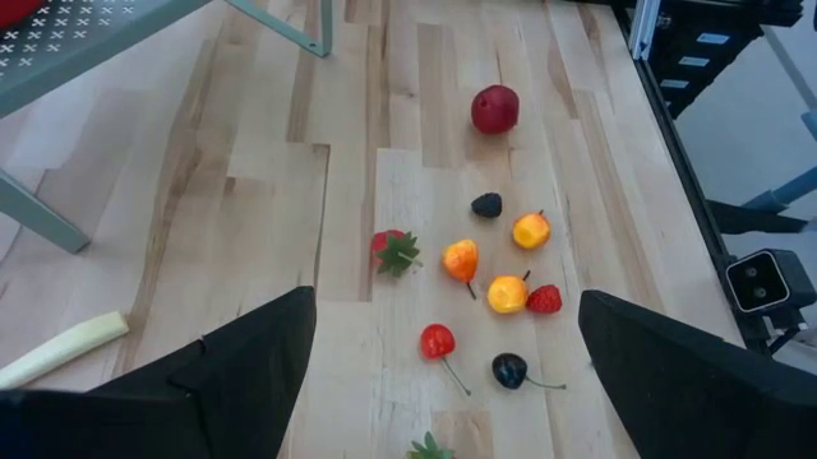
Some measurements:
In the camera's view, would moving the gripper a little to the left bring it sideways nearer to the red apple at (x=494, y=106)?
No.
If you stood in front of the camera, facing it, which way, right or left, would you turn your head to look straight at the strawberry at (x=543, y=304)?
Left.
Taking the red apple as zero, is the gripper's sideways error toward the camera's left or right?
Left.
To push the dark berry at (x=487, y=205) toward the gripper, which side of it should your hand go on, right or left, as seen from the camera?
Right.
